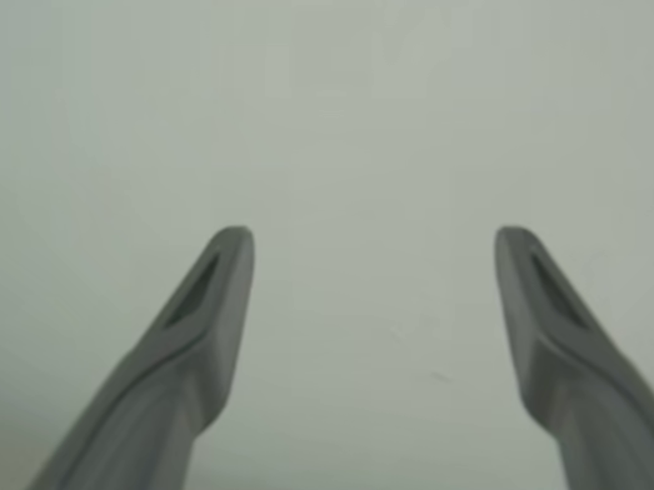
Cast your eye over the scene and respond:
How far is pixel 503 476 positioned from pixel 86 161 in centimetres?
48.4

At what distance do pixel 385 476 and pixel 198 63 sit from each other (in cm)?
42.1

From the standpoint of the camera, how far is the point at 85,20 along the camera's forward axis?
53.8cm

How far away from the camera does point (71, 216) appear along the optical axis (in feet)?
1.904

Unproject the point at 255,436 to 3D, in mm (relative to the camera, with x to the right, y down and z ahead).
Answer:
(-68, 184, 606)

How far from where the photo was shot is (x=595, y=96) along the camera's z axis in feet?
1.612

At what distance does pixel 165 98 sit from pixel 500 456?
1.476ft

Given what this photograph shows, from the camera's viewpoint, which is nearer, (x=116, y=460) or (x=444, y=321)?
(x=116, y=460)

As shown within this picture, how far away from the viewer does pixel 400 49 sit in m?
0.505

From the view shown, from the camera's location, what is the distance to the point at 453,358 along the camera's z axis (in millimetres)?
561

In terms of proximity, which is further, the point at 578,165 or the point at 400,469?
the point at 400,469

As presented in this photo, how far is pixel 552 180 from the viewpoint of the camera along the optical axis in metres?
0.512

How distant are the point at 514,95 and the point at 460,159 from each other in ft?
0.228

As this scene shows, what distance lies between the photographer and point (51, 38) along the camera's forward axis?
1.791 feet

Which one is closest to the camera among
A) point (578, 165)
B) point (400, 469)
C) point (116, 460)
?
point (116, 460)

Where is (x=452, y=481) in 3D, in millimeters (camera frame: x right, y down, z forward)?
(119, 225, 589)

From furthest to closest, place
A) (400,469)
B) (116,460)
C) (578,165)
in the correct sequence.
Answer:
1. (400,469)
2. (578,165)
3. (116,460)

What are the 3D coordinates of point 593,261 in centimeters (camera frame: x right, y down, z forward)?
(23.2, 1.4, 52.2)

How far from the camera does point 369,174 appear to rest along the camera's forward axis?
0.533 m

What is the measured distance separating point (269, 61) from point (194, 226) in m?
0.163

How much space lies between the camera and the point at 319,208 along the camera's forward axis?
1.791 ft

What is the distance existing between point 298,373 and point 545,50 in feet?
1.188
